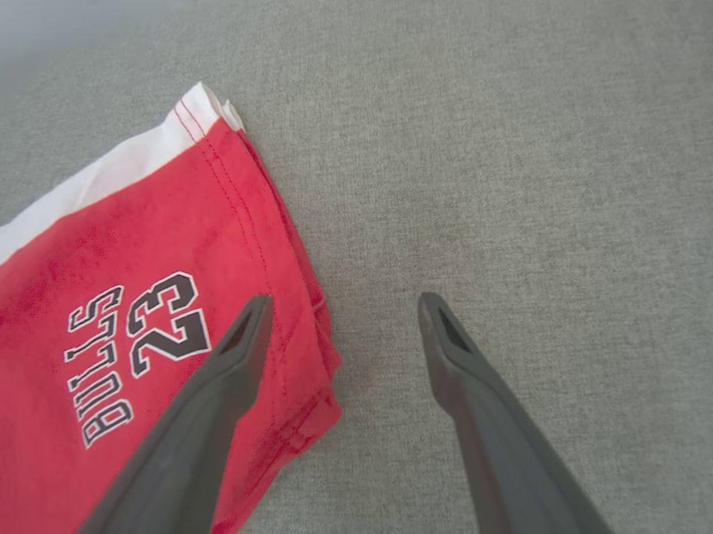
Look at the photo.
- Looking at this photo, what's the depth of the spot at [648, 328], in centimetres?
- That's 12.6 cm.
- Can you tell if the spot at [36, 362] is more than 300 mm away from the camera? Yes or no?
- no
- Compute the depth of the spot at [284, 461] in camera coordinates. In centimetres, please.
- 12.8 cm from the camera.
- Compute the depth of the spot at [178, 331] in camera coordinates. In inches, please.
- 5.4 in from the camera.
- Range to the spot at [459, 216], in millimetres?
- That's 147 mm.
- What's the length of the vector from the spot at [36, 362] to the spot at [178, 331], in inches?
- About 2.6 in, straight-line.
